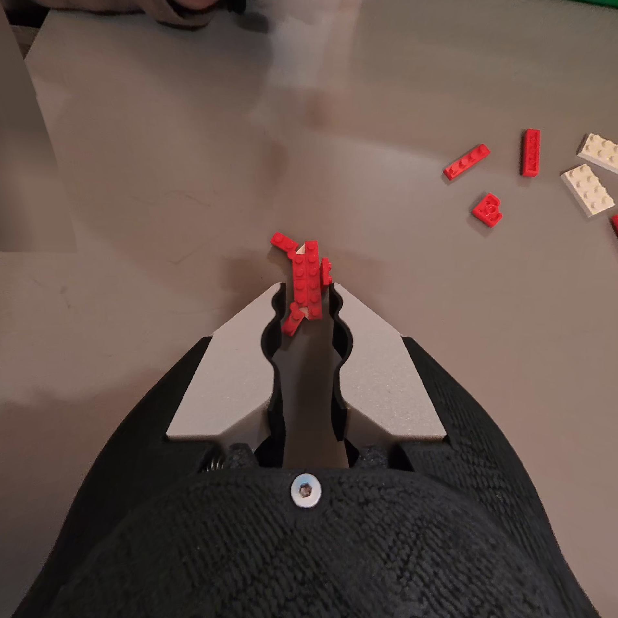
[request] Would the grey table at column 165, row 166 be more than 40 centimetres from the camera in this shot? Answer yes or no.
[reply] no
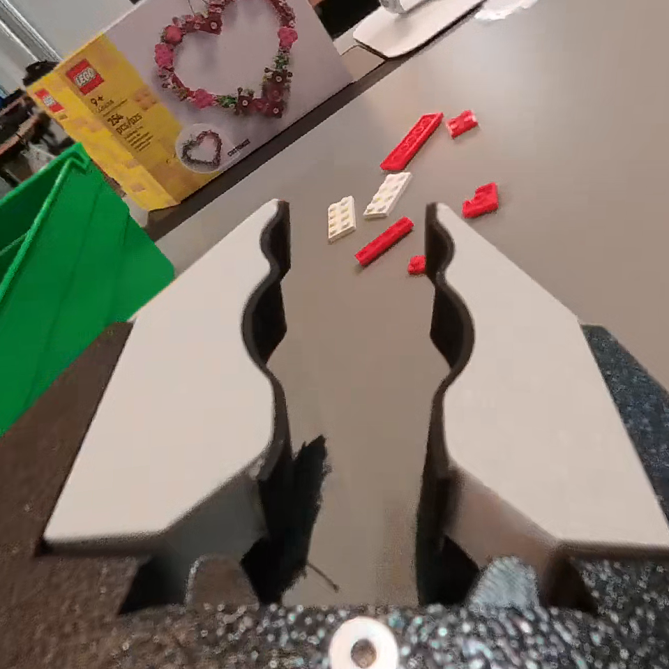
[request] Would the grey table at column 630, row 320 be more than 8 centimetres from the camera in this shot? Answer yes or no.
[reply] yes
